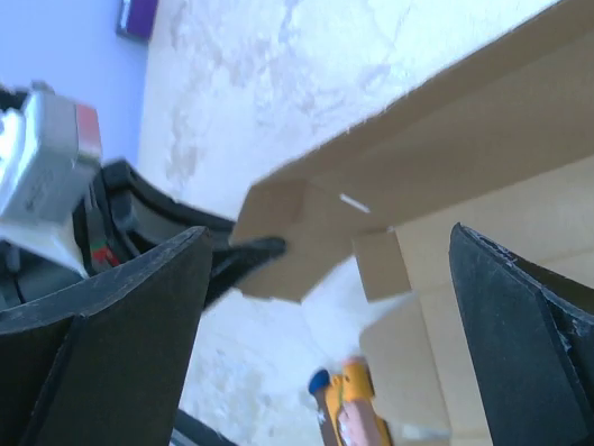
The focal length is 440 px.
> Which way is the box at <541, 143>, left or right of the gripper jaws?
right
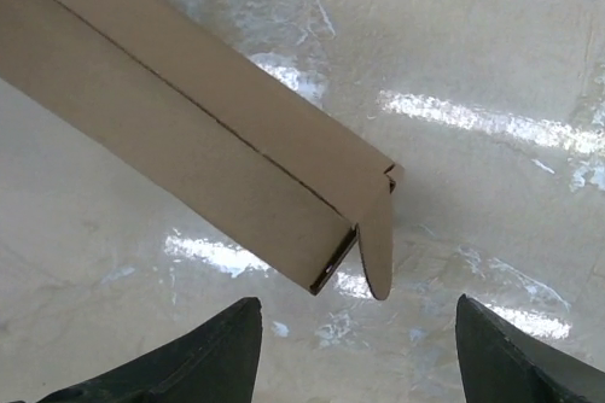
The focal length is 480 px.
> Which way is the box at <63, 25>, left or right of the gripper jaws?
left
